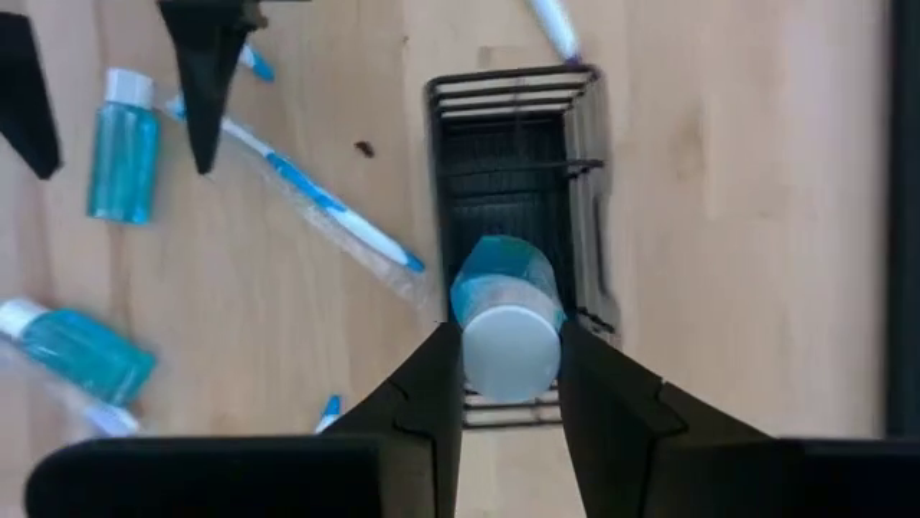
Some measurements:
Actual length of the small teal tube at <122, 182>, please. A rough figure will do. 0.09 m
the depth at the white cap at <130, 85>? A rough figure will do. 0.27 m
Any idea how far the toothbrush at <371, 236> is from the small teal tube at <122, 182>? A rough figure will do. 0.15 m
